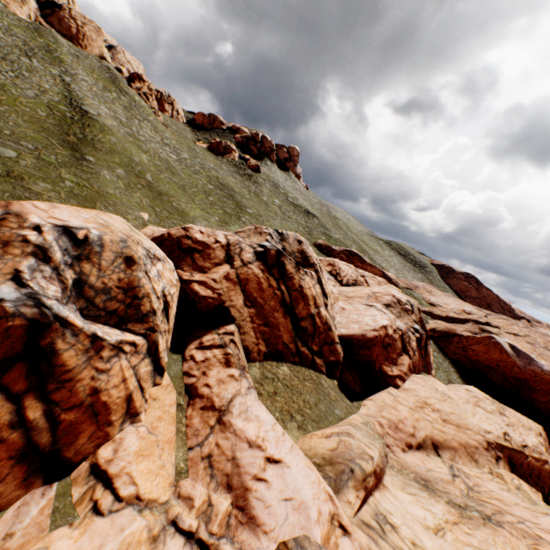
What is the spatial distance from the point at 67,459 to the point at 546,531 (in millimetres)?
21834

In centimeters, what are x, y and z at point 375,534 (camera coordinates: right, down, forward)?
(413, 1069, 1134)

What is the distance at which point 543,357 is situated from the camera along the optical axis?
1558 inches

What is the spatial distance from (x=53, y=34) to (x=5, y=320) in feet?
198

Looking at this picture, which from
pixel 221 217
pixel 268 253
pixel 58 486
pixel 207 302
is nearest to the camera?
pixel 58 486

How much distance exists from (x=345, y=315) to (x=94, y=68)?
55798 mm

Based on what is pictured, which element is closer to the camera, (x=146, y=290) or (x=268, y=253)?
(x=146, y=290)

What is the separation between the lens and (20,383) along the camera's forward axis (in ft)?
27.5

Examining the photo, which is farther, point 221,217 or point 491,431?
point 221,217

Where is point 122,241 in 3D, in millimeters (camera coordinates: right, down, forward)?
(-6903, -1497, 12445)

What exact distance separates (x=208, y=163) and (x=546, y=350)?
207 ft

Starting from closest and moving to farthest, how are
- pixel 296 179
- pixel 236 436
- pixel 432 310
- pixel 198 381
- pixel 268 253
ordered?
pixel 236 436 → pixel 198 381 → pixel 268 253 → pixel 432 310 → pixel 296 179

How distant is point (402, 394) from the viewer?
73.5 feet

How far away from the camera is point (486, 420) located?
22.8 m

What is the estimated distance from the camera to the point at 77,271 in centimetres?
1089

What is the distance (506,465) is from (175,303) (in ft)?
86.2

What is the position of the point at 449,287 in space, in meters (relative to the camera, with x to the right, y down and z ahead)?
(48.13, 3.43, 75.69)

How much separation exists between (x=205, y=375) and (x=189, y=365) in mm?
1169

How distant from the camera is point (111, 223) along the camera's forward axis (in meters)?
13.6

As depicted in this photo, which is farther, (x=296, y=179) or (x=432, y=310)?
(x=296, y=179)

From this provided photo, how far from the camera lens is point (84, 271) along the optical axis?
1108 centimetres

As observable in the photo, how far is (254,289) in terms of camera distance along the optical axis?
19.8 meters

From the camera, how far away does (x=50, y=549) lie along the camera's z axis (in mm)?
8008
